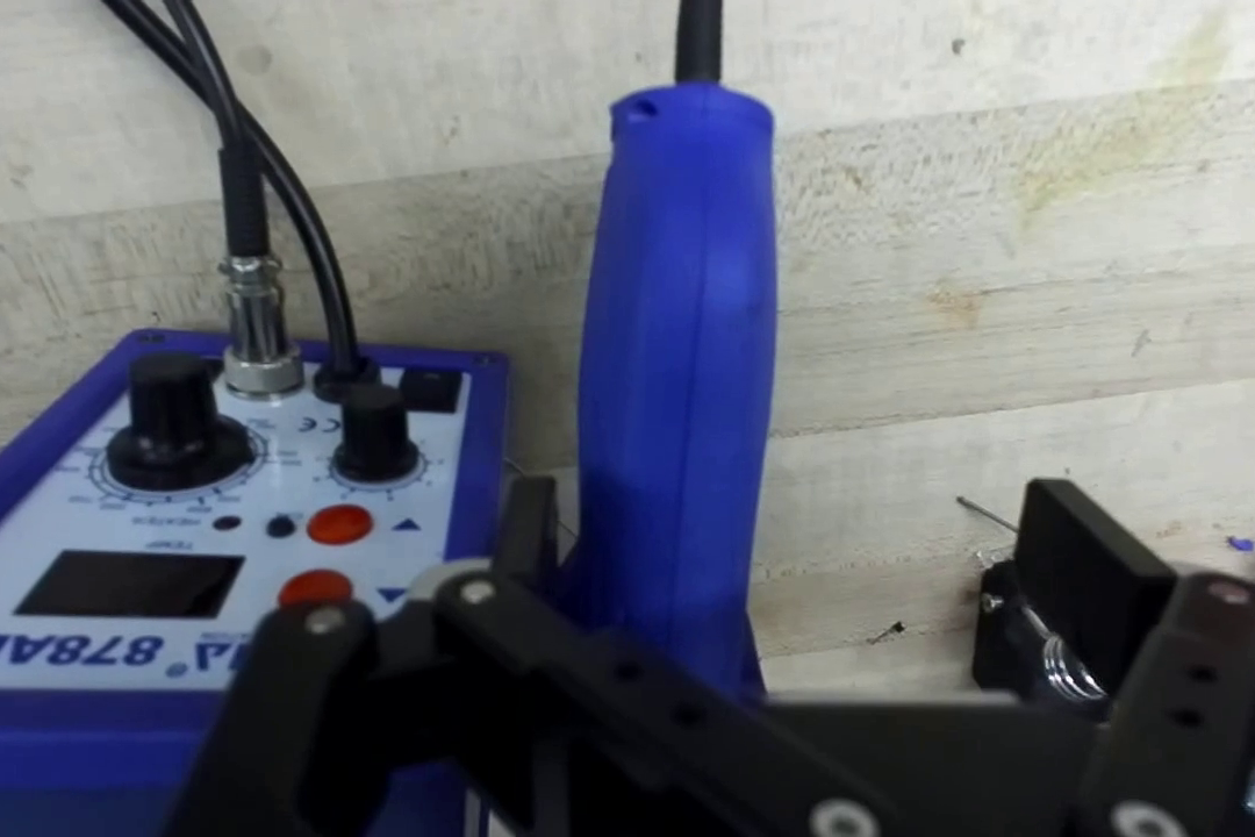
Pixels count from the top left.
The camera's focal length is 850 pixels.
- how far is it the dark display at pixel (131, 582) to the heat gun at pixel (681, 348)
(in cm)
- ~10.4 cm
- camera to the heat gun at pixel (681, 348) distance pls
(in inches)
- I'd estimate 5.9 in.
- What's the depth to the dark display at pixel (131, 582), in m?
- I'd say 0.147 m.
